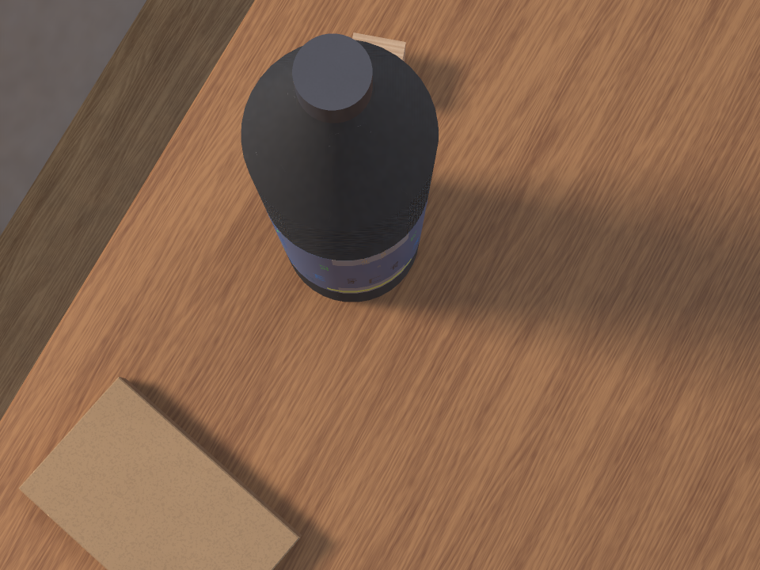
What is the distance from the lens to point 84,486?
66.8 cm

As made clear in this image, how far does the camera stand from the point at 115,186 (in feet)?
4.803

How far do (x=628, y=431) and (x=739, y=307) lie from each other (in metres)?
0.110

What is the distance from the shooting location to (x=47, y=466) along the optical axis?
0.669 meters

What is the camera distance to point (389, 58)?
1.552ft

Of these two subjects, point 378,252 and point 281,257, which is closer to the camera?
point 378,252

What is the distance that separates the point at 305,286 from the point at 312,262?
5.08 inches

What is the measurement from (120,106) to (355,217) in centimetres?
108.8

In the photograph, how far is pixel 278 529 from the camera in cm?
66.4

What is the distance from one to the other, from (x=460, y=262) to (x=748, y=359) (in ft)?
0.642

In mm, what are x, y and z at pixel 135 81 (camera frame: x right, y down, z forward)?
(-334, -279, 1487)

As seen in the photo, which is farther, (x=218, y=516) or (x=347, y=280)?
(x=218, y=516)

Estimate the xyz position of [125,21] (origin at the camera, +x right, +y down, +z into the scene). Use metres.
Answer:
(-0.346, -0.357, 1.475)

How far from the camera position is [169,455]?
670 mm

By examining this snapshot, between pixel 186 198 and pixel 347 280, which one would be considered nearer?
pixel 347 280

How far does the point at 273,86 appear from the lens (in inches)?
18.03

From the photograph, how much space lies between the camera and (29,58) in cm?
127.8

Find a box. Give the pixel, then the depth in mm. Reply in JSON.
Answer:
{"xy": [153, 494], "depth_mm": 667}
